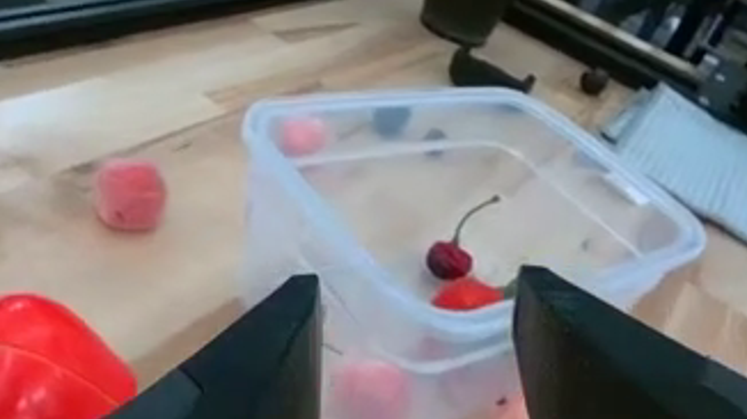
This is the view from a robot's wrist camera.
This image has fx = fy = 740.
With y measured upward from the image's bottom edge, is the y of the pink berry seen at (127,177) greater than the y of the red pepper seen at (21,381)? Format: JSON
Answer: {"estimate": "yes"}
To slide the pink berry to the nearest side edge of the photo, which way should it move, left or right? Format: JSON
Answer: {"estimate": "left"}
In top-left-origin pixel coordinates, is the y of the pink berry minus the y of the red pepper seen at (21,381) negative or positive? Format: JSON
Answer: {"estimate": "negative"}
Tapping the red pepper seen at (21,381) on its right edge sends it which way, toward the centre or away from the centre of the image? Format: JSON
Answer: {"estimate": "away from the centre"}
